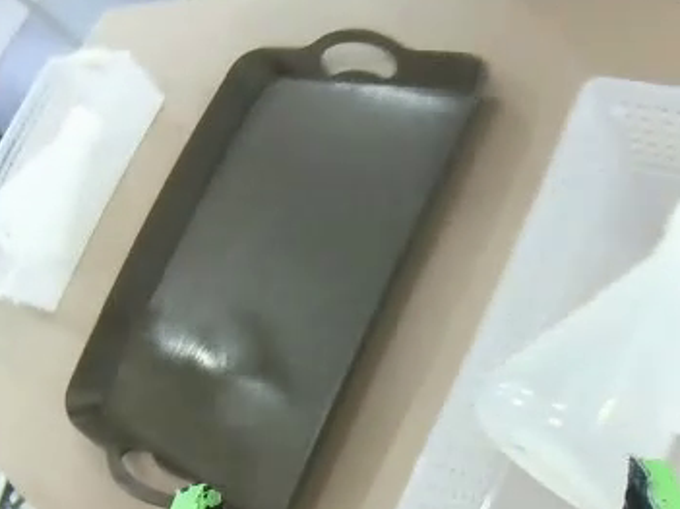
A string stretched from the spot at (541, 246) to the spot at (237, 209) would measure 31 cm.
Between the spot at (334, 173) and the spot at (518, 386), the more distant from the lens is the spot at (334, 173).
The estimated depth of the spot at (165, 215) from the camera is 64 cm.
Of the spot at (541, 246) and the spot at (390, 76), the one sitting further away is the spot at (390, 76).
